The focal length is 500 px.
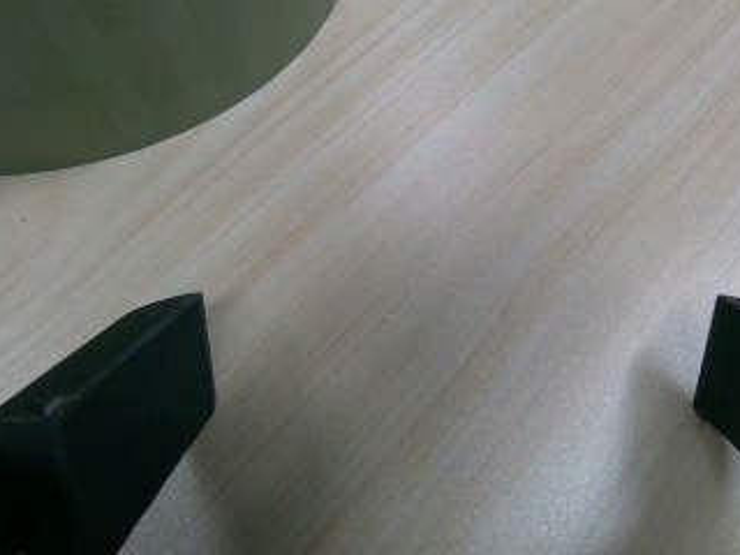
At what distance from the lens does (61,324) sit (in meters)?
0.109

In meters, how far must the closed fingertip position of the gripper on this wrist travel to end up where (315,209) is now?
0.039

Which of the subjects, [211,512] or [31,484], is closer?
[31,484]

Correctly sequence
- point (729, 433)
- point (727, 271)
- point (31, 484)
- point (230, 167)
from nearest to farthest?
point (31, 484), point (729, 433), point (727, 271), point (230, 167)

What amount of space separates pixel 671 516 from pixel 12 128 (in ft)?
0.500

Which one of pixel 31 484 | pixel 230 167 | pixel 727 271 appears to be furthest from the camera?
pixel 230 167

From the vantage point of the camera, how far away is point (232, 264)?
11.3 centimetres

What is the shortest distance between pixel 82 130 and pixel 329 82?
60 mm

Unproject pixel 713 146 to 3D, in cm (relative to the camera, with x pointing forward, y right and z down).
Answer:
(11.8, 8.6, -3.3)

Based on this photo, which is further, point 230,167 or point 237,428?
point 230,167

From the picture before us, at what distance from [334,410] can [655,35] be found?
136 millimetres

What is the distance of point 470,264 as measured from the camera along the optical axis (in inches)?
4.28

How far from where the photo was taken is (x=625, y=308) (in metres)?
0.101

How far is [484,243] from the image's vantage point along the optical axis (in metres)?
0.111

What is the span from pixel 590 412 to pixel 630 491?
0.049ft

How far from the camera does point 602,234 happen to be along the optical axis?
0.360 ft

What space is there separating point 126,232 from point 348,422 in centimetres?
6.7

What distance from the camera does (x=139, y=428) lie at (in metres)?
0.068

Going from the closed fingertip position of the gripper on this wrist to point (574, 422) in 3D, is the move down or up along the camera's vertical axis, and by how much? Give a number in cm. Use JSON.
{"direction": "down", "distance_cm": 2.0}

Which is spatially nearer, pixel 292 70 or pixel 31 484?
pixel 31 484

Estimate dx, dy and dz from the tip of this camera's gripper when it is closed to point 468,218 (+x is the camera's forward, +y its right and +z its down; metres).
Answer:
(0.001, 0.004, -0.021)

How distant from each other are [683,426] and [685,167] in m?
0.063

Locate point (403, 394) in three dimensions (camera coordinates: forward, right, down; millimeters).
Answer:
(97, 7, 23)

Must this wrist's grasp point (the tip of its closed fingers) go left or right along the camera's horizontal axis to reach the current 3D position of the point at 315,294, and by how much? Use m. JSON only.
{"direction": "left", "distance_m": 0.030}

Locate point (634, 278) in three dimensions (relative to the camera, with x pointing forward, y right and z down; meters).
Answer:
(0.104, 0.057, 0.000)

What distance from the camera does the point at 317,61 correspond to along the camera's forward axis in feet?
0.459

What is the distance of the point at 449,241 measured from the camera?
11.1 centimetres
